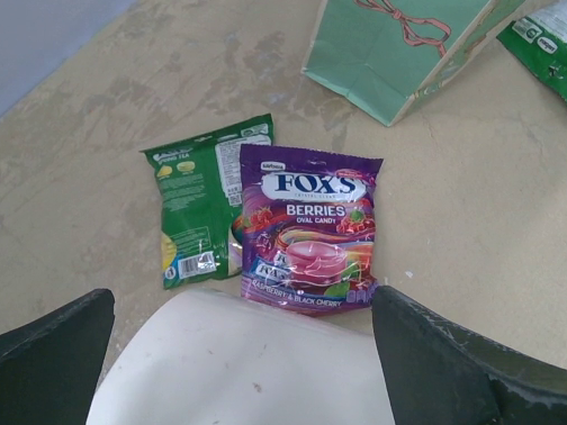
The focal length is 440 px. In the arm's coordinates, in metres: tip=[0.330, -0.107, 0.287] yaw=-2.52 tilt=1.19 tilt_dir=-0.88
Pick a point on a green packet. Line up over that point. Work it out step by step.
Green packet: at (196, 169)
Spot straight below the gripper: (269, 323)
Error right in the image ≈ -0.100 m
Error up in the image ≈ 0.177 m
Image right, in the arm's axes = (cos(yaw), sin(yaw)) = (cos(-2.52), sin(-2.52)) = (-0.813, -0.582)
Image up, in the arm's axes = (-sin(yaw), cos(yaw)) = (0.582, -0.813)
Move = error right × image right + error up × image up = -0.100 × (-0.813, -0.582) + 0.177 × (0.582, -0.813) = (0.184, -0.086) m
Target = tip + move = (0.330, -0.107) + (0.184, -0.086) = (0.514, -0.193) m
Length of the move = √(0.184² + (-0.086)²) = 0.203 m
Lined up before moving (within 0.02 m)? 0.203 ≥ 0.02, so no
